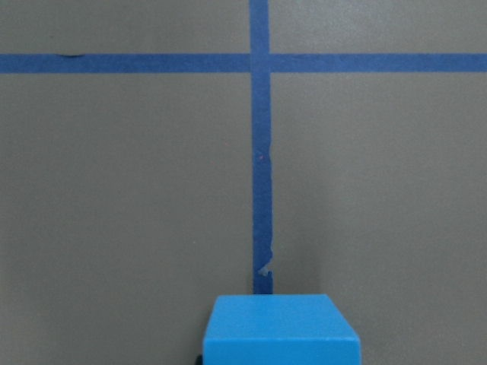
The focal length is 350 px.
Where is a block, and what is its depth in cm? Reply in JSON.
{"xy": [253, 330], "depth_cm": 11.9}
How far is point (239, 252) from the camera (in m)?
0.17
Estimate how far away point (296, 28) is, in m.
0.18
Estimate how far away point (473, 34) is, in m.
0.18
